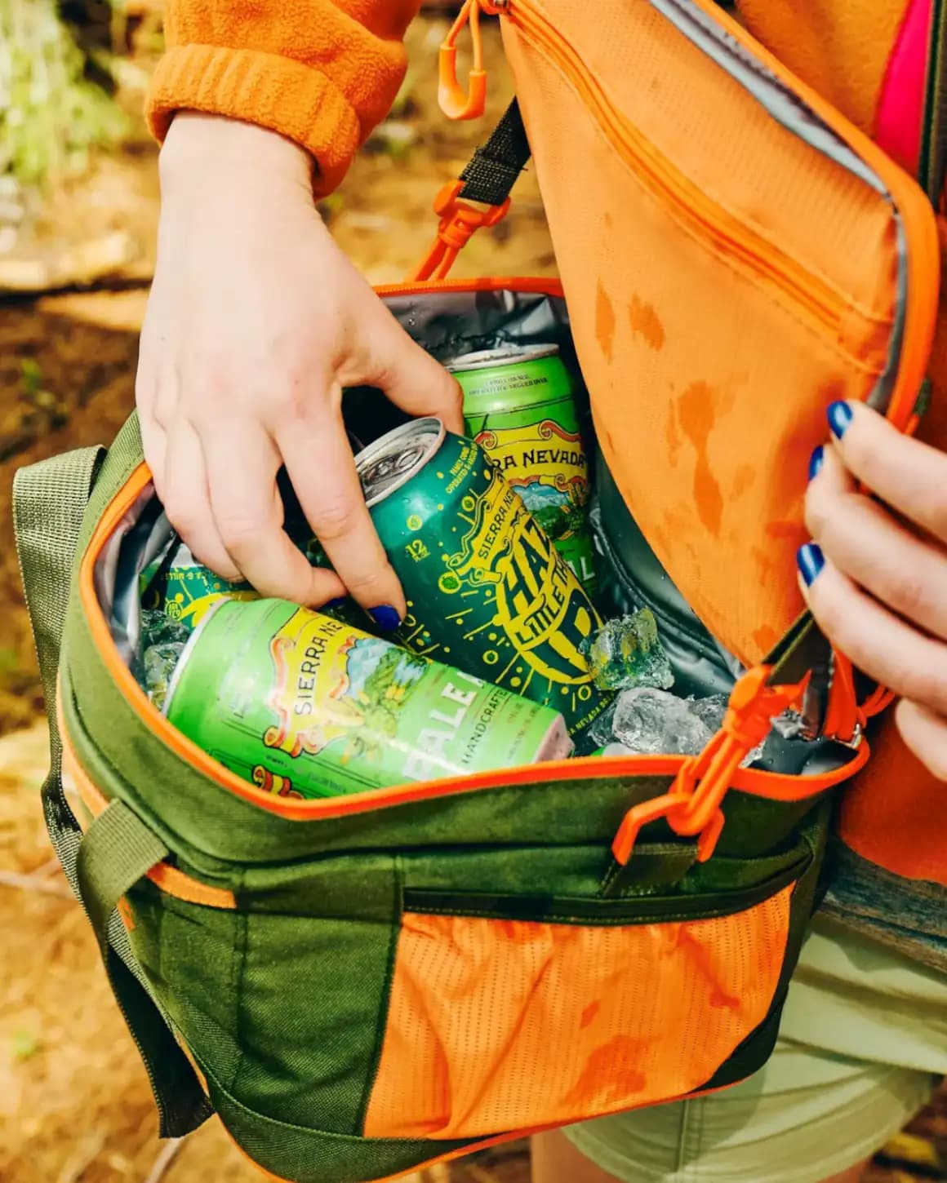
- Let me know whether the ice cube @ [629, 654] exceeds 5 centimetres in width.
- no
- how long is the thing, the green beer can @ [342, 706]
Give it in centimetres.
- approximately 12.4 centimetres
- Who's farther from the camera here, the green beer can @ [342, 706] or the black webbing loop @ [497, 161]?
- the black webbing loop
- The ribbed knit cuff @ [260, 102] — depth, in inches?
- approximately 22.2 inches
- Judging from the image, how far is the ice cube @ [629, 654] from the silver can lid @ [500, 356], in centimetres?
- approximately 12.5 centimetres
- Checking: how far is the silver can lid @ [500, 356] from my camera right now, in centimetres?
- approximately 63.4 centimetres
